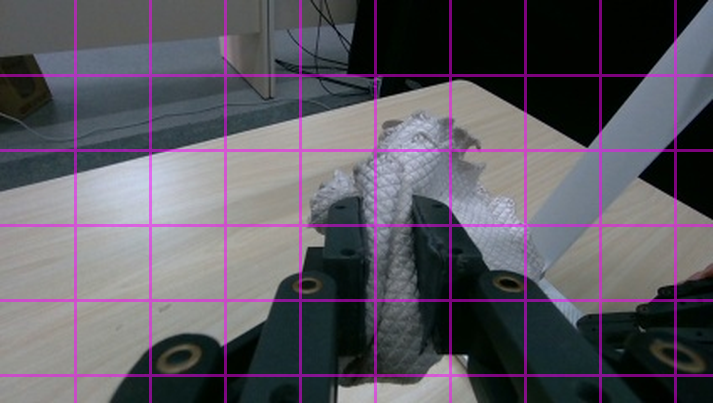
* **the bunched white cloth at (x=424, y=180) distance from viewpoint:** 4.4 in
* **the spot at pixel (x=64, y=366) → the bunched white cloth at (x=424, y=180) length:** 11.2 in
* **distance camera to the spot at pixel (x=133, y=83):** 69.6 in
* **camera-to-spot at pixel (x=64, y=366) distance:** 9.8 in
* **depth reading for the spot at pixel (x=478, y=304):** 2.7 in
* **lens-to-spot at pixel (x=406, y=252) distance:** 3.6 in
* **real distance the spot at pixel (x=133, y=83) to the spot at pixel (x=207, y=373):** 83.0 in
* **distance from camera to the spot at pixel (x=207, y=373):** 2.0 in
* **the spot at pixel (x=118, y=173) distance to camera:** 15.4 in
